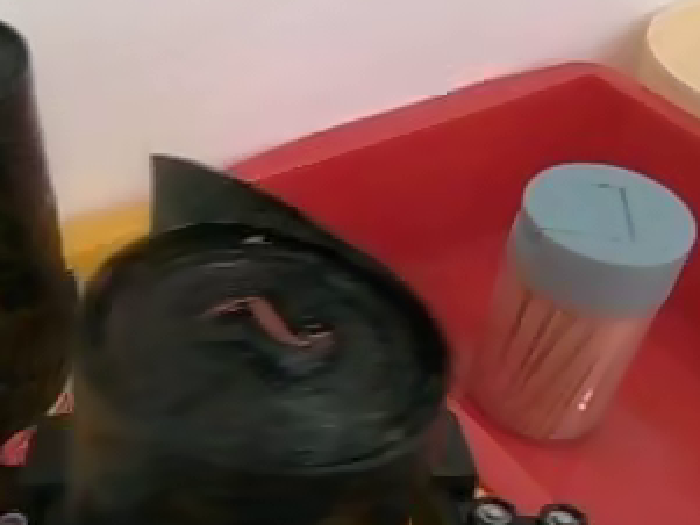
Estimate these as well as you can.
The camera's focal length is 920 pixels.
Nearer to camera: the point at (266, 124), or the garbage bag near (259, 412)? garbage bag near (259, 412)
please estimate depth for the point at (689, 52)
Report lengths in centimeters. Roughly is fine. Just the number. 44
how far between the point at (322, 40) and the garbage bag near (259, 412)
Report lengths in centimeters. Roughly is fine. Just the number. 22
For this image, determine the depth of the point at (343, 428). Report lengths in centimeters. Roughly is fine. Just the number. 11
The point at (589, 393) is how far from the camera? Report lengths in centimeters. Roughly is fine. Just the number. 32
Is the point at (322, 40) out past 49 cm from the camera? No.
